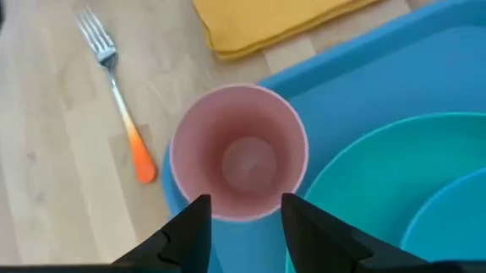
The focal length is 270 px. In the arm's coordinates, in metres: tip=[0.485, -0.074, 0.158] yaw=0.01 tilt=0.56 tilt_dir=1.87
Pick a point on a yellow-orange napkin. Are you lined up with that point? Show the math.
Yellow-orange napkin: at (247, 24)
Spot straight below the gripper: (252, 203)
Offset right in the picture ≈ -0.005 m
Offset up in the picture ≈ 0.168 m
Picture right, in the arm's axes = (cos(yaw), sin(yaw)) = (cos(0.01), sin(0.01)) = (1.000, 0.010)
Picture up, in the arm's axes = (-sin(yaw), cos(yaw)) = (-0.010, 1.000)
Move = offset right × picture right + offset up × picture up = -0.005 × (1.000, 0.010) + 0.168 × (-0.010, 1.000) = (-0.007, 0.168) m
New position = tip + move = (0.485, -0.074) + (-0.007, 0.168) = (0.478, 0.094) m
Distance to move = √((-0.007)² + 0.168²) = 0.168 m
Lined up (within 0.02 m)? 0.168 ≥ 0.02, so no
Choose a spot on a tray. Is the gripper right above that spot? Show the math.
Tray: at (406, 72)
Spot straight below the gripper: (252, 203)
Offset right in the picture ≈ 0.134 m
Offset up in the picture ≈ 0.116 m
Picture right, in the arm's axes = (cos(yaw), sin(yaw)) = (cos(0.01), sin(0.01)) = (1.000, 0.010)
Picture up, in the arm's axes = (-sin(yaw), cos(yaw)) = (-0.010, 1.000)
Move = offset right × picture right + offset up × picture up = 0.134 × (1.000, 0.010) + 0.116 × (-0.010, 1.000) = (0.133, 0.117) m
New position = tip + move = (0.485, -0.074) + (0.133, 0.117) = (0.618, 0.043) m
Distance to move = √(0.133² + 0.117²) = 0.177 m
Lined up (within 0.02 m)? 0.177 ≥ 0.02, so no
